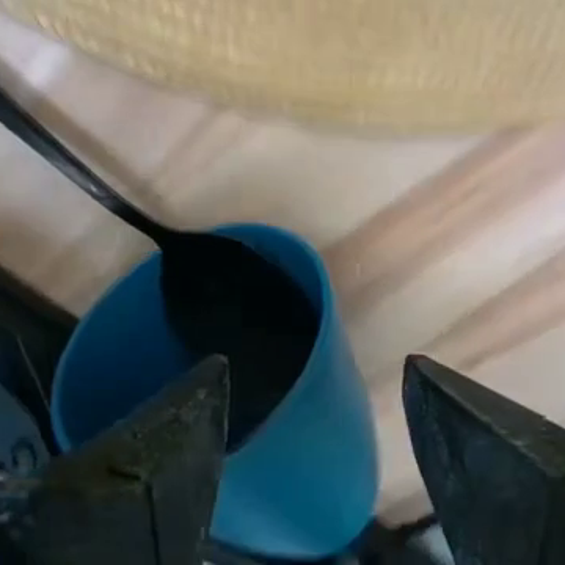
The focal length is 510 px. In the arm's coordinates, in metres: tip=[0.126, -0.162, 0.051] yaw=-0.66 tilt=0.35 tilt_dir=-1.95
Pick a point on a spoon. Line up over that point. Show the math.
Spoon: at (240, 313)
Spot straight below the gripper: (289, 244)
Gap right in the picture ≈ -0.015 m
Gap up in the picture ≈ -0.020 m
Picture right, in the arm's axes = (cos(yaw), sin(yaw)) = (cos(-0.66), sin(-0.66)) = (0.790, -0.613)
Picture up, in the arm's axes = (-sin(yaw), cos(yaw)) = (0.613, 0.790)
Move = gap right × picture right + gap up × picture up = -0.015 × (0.790, -0.613) + (-0.020) × (0.613, 0.790) = (-0.024, -0.007) m
Target = tip + move = (0.126, -0.162) + (-0.024, -0.007) = (0.102, -0.169) m
Distance to move = √((-0.024)² + (-0.007)²) = 0.025 m
Already lined up (within 0.02 m)? 0.025 ≥ 0.02, so no
